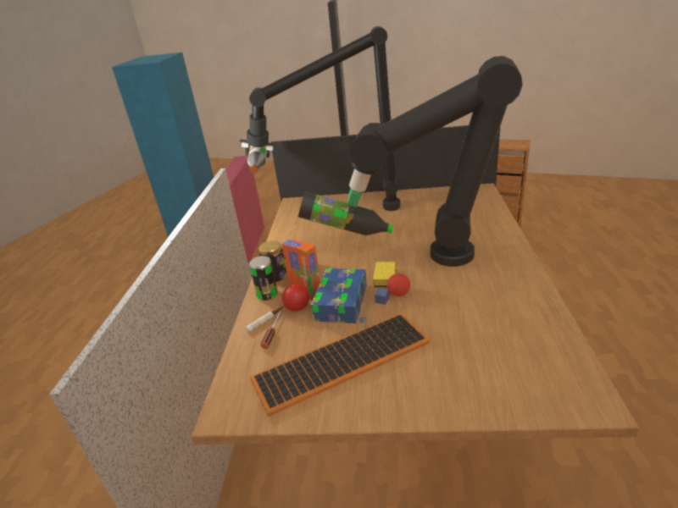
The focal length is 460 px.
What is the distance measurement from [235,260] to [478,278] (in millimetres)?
1123

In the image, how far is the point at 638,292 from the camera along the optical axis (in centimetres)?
250.4

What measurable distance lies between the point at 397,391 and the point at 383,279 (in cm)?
40.9

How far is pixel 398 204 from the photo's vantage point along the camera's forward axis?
182.8 cm

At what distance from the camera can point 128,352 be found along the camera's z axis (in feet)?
3.905

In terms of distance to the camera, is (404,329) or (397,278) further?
(397,278)

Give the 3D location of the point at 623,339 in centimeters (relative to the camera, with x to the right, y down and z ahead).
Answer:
(135.9, 41.1, 221.5)

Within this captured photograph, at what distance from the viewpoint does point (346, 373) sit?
3.568 ft

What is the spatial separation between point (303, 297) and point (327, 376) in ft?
0.918

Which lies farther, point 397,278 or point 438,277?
point 438,277

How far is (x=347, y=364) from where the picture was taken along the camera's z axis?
1.114 metres

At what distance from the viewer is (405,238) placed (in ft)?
5.373

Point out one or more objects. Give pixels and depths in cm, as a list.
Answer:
- bottle (257,158): 167.8 cm
- keyboard (336,363): 111.6 cm
- cube (381,296): 131.0 cm
- marker (262,320): 129.3 cm

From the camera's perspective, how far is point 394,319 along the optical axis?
4.053ft

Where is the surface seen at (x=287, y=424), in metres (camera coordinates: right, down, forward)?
(-0.110, 0.367, 0.997)

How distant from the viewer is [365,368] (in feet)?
3.602

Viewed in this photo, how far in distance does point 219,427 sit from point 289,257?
510mm

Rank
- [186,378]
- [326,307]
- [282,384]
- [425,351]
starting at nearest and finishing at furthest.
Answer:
[282,384], [425,351], [326,307], [186,378]
